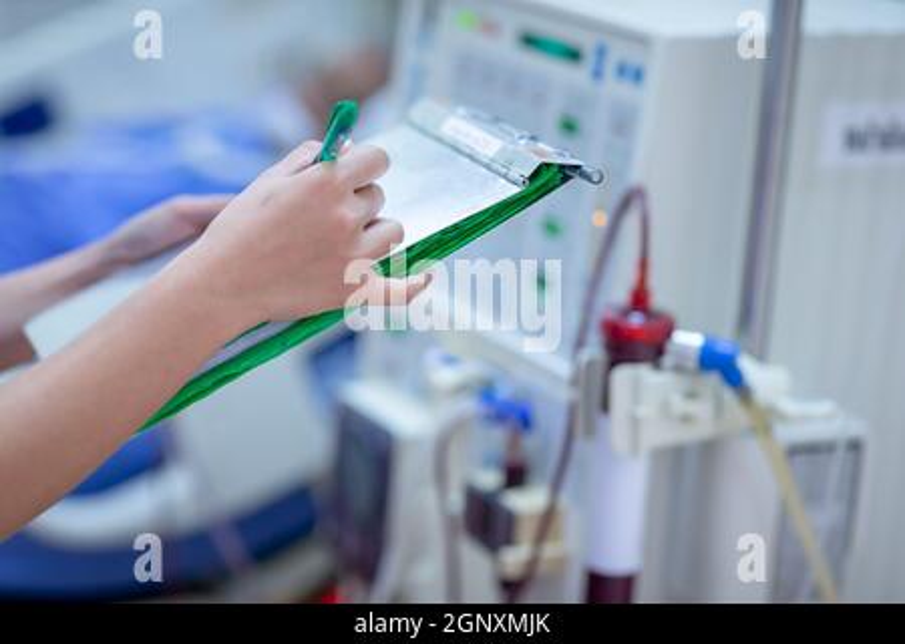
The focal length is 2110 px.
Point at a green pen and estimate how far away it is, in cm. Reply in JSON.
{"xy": [338, 129], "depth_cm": 123.9}
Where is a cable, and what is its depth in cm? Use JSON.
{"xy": [578, 351], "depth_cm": 161.3}
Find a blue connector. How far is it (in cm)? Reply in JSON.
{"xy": [706, 355], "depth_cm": 150.5}
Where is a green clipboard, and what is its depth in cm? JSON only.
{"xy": [431, 210], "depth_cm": 131.4}
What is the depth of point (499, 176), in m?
1.325
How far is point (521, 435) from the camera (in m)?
1.730
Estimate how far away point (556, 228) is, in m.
1.714
